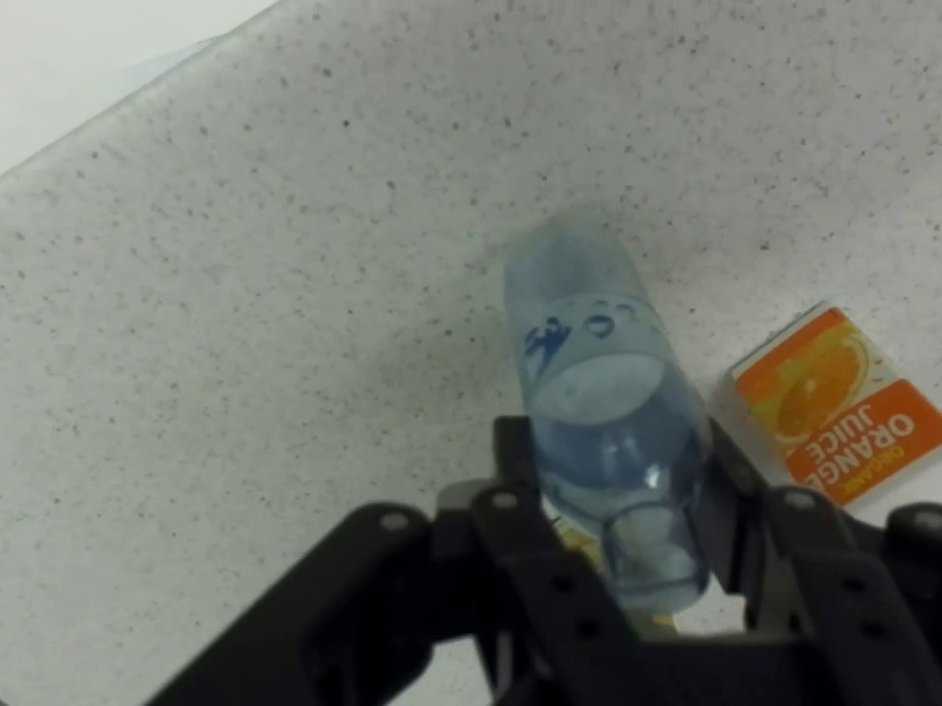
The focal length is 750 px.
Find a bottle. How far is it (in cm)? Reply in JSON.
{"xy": [611, 402], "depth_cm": 14.8}
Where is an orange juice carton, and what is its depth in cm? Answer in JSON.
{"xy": [867, 445], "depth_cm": 19.5}
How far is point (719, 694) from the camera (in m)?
0.09
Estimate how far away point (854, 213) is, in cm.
22.8
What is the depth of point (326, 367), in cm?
25.4
